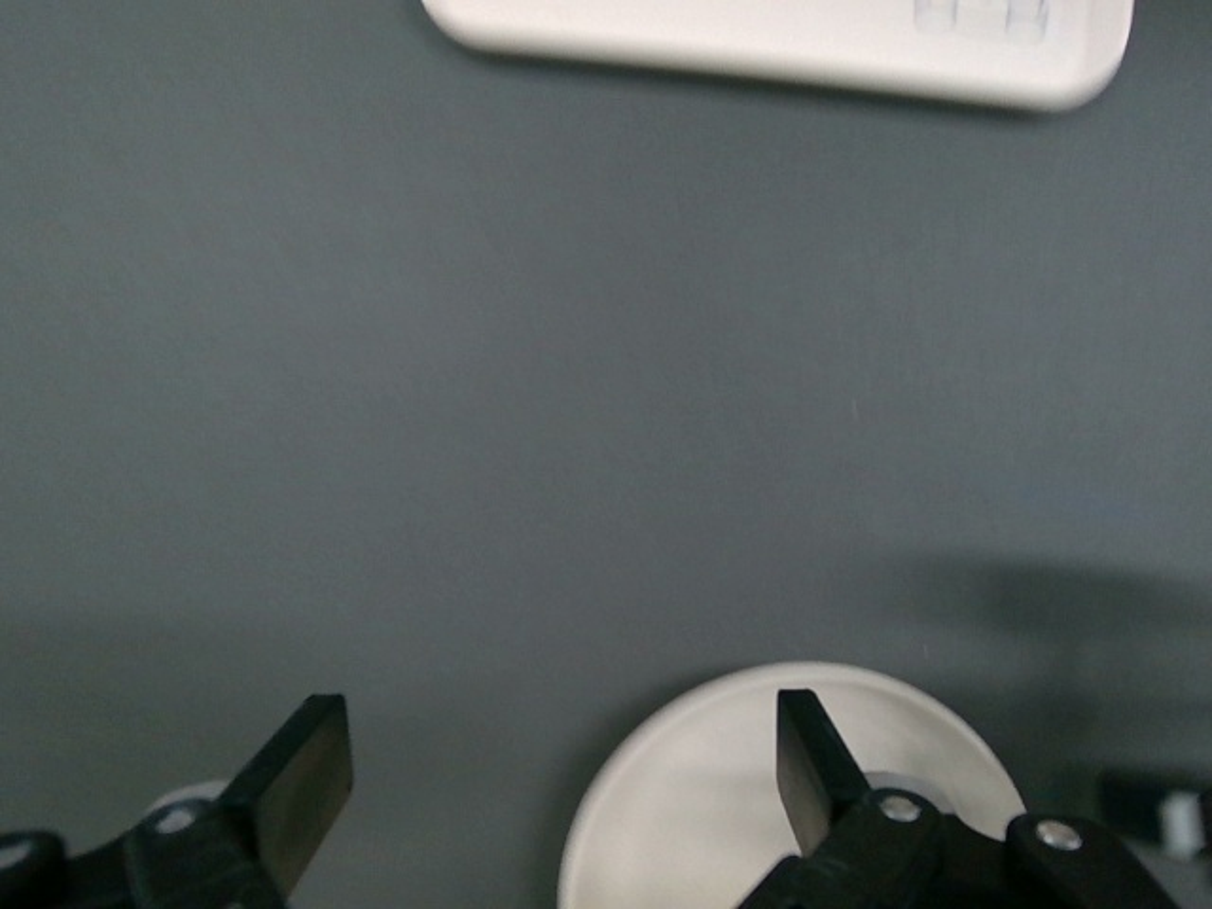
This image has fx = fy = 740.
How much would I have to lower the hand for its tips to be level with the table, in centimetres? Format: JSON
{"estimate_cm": 15.8}
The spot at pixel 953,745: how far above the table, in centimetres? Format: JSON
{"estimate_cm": 2.3}
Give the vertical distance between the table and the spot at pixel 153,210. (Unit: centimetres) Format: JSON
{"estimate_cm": 0.0}
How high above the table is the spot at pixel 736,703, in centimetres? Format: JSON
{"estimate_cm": 1.5}
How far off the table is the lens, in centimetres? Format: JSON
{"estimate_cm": 32.2}
